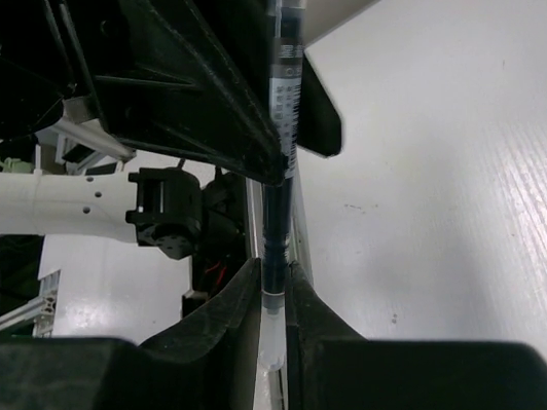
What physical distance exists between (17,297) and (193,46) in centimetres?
316.5

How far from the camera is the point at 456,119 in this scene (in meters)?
0.397

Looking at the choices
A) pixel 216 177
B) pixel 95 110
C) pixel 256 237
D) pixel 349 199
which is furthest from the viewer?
pixel 216 177

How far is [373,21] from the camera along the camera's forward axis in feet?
1.673

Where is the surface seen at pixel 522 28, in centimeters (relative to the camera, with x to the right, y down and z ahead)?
(24.2, -17.2, 38.3)

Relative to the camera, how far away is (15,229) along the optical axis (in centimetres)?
40.4

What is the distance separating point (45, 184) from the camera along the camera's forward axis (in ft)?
1.320

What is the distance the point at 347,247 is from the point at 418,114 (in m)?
0.160

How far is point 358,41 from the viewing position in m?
0.515

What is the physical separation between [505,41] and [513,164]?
134 millimetres

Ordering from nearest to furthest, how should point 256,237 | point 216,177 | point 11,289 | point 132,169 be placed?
point 256,237 → point 216,177 → point 132,169 → point 11,289

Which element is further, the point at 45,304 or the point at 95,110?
the point at 45,304

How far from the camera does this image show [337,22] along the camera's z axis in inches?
22.93

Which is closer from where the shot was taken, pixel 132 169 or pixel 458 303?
pixel 458 303

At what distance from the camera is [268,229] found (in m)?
0.129

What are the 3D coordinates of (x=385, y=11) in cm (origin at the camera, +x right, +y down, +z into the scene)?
(14.0, -24.2, 50.4)

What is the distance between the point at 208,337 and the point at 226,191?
0.476 m

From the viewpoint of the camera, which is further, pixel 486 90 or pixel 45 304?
pixel 45 304

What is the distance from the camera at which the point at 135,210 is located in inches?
16.16

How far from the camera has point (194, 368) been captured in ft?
0.143

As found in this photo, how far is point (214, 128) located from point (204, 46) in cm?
2.3

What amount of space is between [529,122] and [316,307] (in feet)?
1.149

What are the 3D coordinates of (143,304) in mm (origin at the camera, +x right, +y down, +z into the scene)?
(-197, 152, 616)
